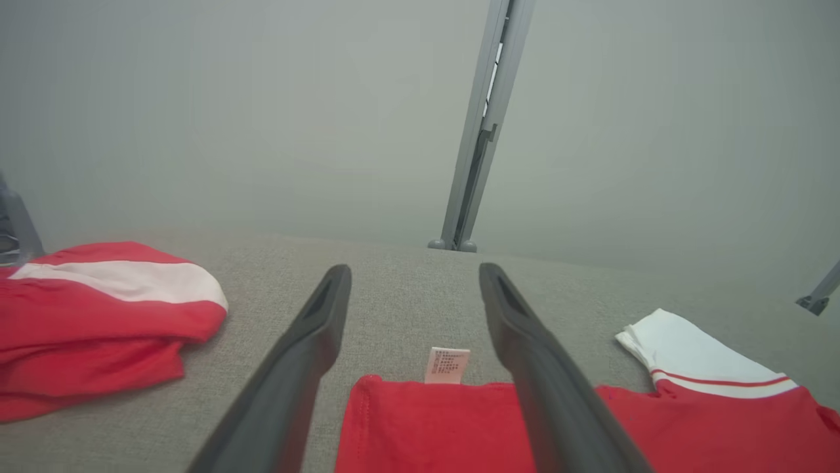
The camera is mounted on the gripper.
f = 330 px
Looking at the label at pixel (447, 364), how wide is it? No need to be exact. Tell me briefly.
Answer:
The breadth of the label at pixel (447, 364) is about 3 centimeters.
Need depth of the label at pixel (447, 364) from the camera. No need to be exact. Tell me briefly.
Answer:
The label at pixel (447, 364) lies at roughly 23 centimeters from the camera.
